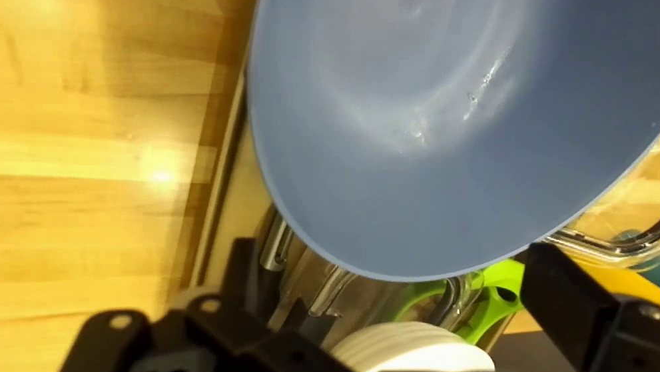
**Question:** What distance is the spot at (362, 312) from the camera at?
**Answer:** 46.3 centimeters.

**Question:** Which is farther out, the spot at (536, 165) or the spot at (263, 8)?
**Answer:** The spot at (536, 165).

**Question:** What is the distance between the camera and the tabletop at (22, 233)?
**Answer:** 30.1 centimeters.

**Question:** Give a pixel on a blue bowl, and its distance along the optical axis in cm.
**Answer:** (429, 165), 35.6 centimeters

